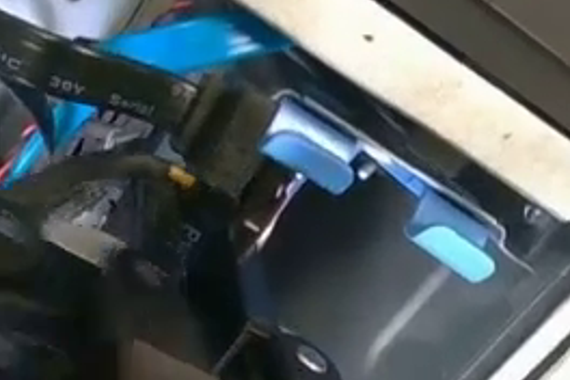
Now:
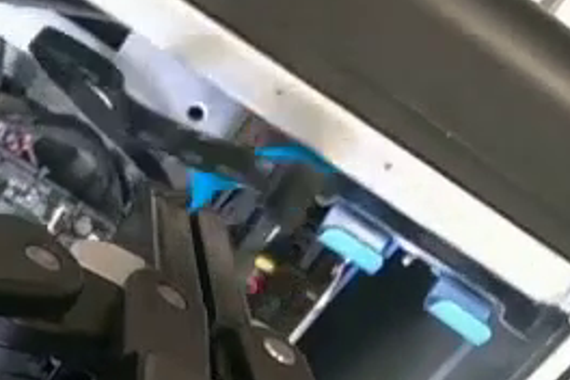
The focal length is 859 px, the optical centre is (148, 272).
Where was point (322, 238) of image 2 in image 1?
[267, 149]
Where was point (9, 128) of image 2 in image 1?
out of view
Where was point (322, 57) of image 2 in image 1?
out of view
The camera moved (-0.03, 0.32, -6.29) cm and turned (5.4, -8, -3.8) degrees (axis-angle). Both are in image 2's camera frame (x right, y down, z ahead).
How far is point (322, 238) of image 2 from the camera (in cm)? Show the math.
In image 1: (267, 149)
Lens distortion: small
With the camera's turn undone = (267, 149) rotated by (-5.4, 8, 3.8) degrees = (396, 241)
Parallax in x = 396 − 322 = 74 px
Pixels from centre = 396 − 148 = 248 px
Depth = (focal length × move right − pixels from centre × move ahead) / parallax = (859 × (-0.03) − 248 × (-6.29)) / 74 = (-25.77 − (-1559.92)) / 74 = 1534.15 / 74 = 20.7 cm
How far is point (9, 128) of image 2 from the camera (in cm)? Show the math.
In image 1: out of view, so can't triangulate
Depth ≈ 34.0 cm
